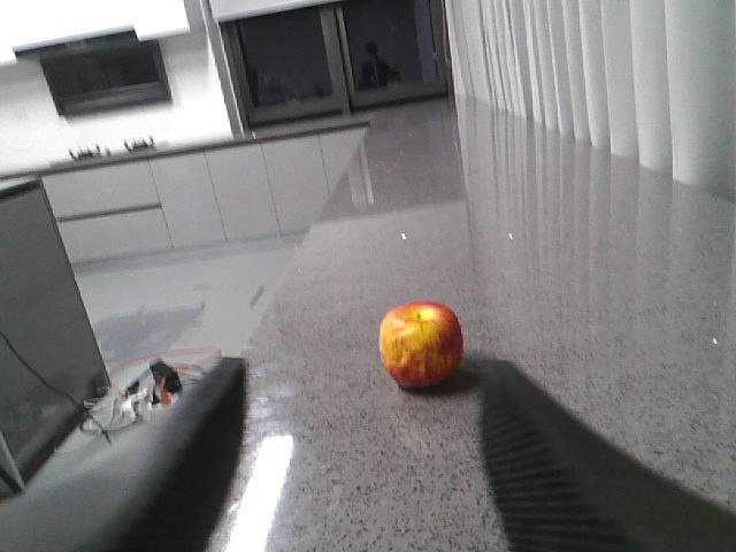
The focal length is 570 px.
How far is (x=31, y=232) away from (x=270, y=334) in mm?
1805

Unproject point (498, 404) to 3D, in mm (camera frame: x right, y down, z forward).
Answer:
(25, 27, 105)

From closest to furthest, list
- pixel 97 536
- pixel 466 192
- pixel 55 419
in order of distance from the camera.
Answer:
pixel 97 536 < pixel 466 192 < pixel 55 419

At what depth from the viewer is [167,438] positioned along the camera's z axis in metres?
0.093

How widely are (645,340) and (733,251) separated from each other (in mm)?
246

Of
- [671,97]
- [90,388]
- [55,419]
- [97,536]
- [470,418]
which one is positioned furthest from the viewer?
[90,388]

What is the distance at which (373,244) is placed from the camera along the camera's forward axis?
92.6cm

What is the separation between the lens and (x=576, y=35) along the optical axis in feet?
4.721

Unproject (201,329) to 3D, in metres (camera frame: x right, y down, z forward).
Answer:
(-0.849, 0.374, 2.961)

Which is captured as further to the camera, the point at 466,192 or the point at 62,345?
the point at 62,345

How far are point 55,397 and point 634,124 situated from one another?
2137 mm

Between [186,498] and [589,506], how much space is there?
0.059m

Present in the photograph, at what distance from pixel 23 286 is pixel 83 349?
1.358 ft

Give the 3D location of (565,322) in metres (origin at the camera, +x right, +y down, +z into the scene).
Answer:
(0.195, 0.064, 0.557)

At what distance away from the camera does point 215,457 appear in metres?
0.102

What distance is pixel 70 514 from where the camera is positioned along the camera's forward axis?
72 millimetres

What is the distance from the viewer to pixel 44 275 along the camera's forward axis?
2.123m

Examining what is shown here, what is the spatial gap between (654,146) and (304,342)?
835 millimetres

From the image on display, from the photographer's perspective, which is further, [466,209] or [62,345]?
[62,345]

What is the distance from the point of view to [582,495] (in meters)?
0.076

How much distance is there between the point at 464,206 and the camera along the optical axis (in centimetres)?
106.1

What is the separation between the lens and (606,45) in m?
1.196
